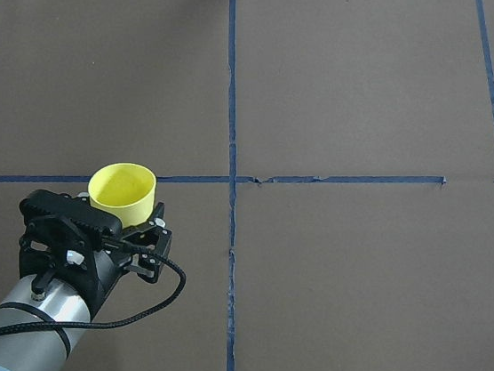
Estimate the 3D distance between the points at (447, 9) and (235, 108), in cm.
39.3
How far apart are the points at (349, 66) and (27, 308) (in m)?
0.66
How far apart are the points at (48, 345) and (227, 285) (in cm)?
35.8
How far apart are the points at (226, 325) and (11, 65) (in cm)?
53.3
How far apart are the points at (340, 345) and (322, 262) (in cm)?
11.6
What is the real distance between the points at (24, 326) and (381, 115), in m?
0.64
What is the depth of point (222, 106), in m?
0.94
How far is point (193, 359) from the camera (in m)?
0.81
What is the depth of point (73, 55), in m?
0.97
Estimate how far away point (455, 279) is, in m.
0.85
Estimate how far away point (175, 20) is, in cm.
99.3
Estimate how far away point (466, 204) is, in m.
0.89
